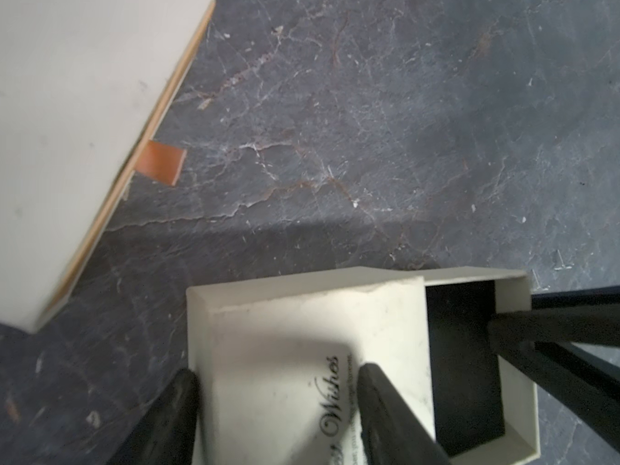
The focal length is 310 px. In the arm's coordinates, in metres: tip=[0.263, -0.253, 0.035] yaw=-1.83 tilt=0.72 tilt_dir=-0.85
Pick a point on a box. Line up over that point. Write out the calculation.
Box: at (12, 57)
Going straight down, the gripper lands at: (275, 386)
Gap right in the picture: about -0.066 m
Gap up in the picture: about 0.078 m
Picture right, in the arm's axes = (cos(yaw), sin(yaw)) = (cos(-1.83), sin(-1.83)) = (-0.256, -0.967)
Picture up, in the arm's axes = (-sin(yaw), cos(yaw)) = (0.967, -0.256)
Move = gap right * picture right + gap up * picture up = -0.066 * (-0.256, -0.967) + 0.078 * (0.967, -0.256) = (0.092, 0.044) m
New position = tip + move = (0.263, -0.253) + (0.092, 0.044) = (0.355, -0.209) m
Length of the move = sqrt(0.092^2 + 0.044^2) = 0.102 m
Lined up already (within 0.02 m)? 0.102 >= 0.02, so no
